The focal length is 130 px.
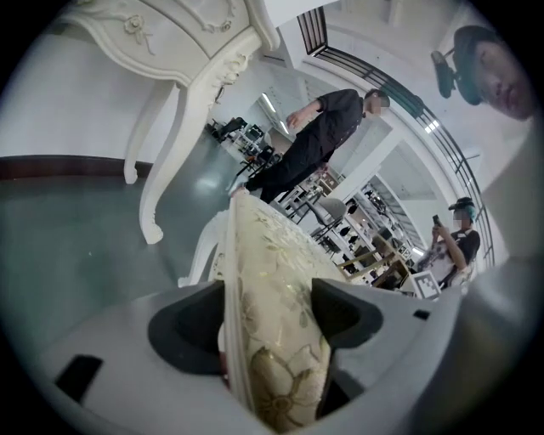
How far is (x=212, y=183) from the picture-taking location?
113.6 centimetres

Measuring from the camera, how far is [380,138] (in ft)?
6.236

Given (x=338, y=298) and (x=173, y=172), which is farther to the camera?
(x=173, y=172)

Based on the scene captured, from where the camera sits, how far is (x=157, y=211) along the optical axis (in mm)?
523

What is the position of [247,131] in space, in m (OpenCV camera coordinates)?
(-0.995, -3.677, 4.837)

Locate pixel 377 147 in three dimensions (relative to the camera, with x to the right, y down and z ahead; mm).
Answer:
(1626, -1066, 1477)

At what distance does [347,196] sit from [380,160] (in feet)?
2.582

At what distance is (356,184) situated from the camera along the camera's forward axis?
170.4cm

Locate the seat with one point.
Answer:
[272, 341]

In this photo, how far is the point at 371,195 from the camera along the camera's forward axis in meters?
1.736

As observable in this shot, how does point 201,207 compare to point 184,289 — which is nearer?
point 184,289

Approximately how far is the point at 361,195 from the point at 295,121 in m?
1.652

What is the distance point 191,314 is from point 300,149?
1024 millimetres

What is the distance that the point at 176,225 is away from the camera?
56.3 centimetres

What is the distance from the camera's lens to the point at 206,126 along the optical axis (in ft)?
8.607

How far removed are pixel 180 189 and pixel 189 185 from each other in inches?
4.83

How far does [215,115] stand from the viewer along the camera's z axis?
2626 mm

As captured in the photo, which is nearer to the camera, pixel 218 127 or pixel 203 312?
pixel 203 312
